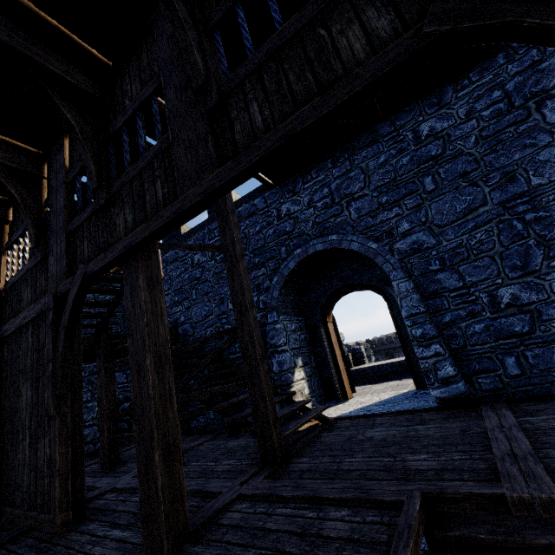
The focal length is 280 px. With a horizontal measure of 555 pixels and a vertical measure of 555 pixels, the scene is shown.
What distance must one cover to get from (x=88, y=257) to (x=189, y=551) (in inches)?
138

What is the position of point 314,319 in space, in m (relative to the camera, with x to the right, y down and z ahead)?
(1.06, 1.21, 7.95)

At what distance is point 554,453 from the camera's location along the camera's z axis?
272 centimetres

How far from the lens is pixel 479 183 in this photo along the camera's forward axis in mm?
5059

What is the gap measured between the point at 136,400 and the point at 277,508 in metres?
1.86

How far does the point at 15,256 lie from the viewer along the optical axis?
18.2ft

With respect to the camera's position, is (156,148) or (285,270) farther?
(285,270)

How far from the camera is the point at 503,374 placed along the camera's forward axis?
456 cm

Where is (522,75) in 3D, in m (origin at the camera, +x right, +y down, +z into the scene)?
(4.33, -3.58, 4.90)

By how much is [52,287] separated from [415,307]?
238 inches

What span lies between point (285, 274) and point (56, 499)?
5.37 metres

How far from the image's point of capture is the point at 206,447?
6184mm

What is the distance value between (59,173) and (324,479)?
5990 millimetres

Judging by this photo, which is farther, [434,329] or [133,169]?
[434,329]

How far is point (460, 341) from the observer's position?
4.93 meters

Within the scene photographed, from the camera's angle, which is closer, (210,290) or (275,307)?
(275,307)

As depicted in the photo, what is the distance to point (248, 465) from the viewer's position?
173 inches

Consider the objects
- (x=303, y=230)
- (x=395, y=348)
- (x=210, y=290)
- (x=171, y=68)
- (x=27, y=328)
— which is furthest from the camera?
(x=395, y=348)

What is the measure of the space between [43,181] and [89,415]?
713 cm

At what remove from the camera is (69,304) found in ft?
12.2

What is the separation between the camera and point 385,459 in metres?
3.46

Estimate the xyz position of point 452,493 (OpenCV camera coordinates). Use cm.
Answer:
(153, 190, 244)

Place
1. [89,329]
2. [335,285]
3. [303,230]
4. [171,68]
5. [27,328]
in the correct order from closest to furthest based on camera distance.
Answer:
[171,68] < [27,328] < [303,230] < [335,285] < [89,329]
